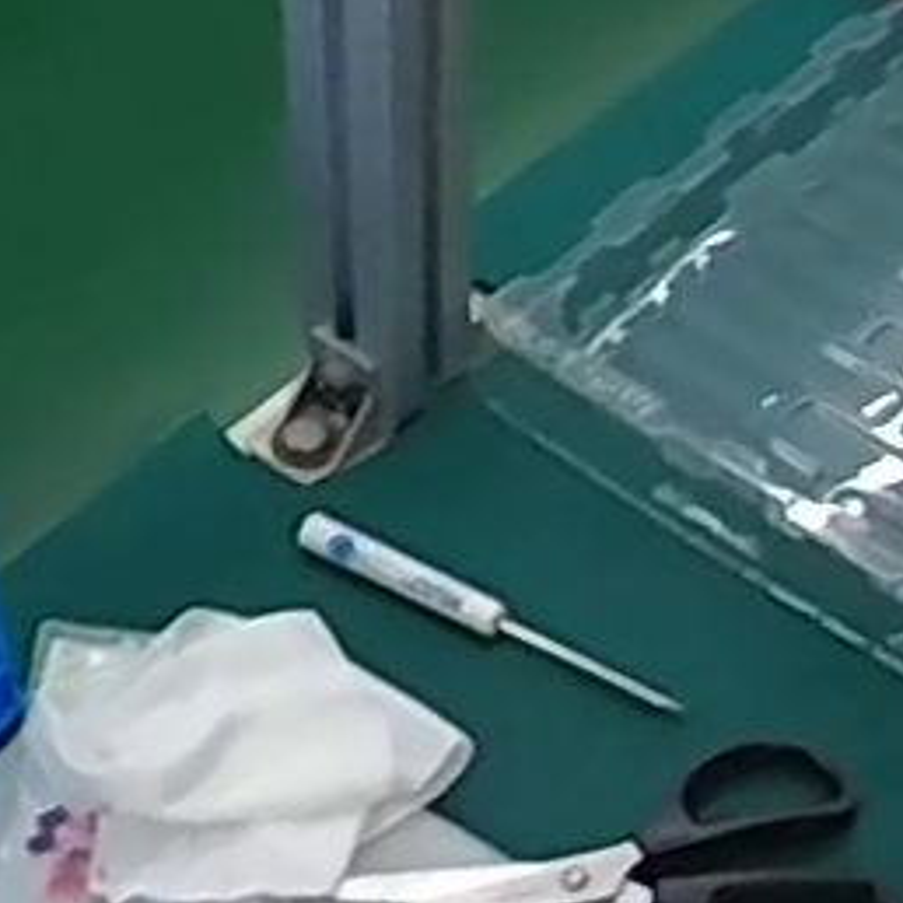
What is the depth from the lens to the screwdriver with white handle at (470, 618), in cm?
61.3
